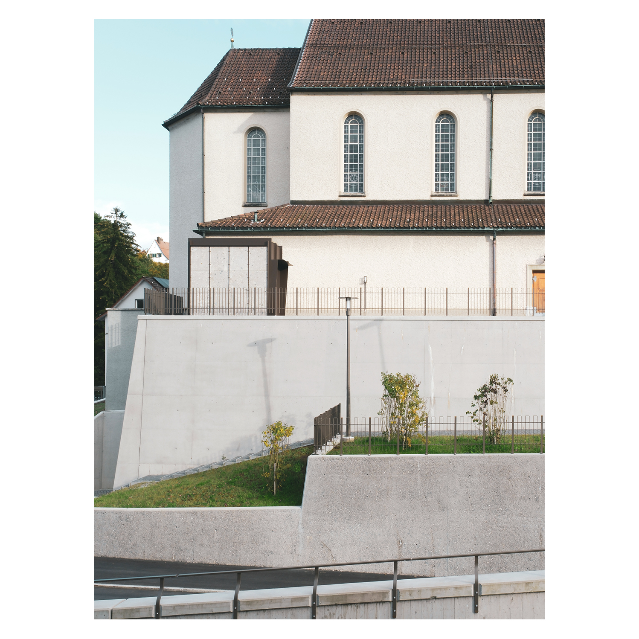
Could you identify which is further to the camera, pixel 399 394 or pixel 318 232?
pixel 318 232

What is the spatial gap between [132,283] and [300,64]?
25928mm

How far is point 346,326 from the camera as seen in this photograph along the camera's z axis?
20.2 m

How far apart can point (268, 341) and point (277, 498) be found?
17.4 ft

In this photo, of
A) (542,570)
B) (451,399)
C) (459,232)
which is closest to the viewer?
(542,570)

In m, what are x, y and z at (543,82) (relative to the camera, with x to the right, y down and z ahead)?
(9.26, -9.83, 25.56)

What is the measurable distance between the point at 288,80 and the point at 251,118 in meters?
2.89

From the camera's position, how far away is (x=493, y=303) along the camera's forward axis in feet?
76.5

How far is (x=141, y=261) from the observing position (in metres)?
61.1

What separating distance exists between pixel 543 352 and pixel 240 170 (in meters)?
15.5

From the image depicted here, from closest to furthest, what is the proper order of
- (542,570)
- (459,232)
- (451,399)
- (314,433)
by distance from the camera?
(542,570), (314,433), (451,399), (459,232)

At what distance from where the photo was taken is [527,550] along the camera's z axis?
32.0 feet

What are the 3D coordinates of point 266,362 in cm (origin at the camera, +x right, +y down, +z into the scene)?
(-169, 138, 1983)

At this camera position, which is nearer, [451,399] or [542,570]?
[542,570]

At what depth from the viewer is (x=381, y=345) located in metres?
20.0

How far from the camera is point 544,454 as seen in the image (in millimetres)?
15602

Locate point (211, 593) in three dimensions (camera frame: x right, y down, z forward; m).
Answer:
(-2.00, 5.06, 11.42)

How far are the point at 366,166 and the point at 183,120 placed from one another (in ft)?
31.9

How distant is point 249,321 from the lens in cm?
2008

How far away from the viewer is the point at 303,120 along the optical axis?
2641cm

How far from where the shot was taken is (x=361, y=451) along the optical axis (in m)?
16.3

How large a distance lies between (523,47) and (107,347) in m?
22.4

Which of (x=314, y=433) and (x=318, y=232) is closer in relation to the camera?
(x=314, y=433)
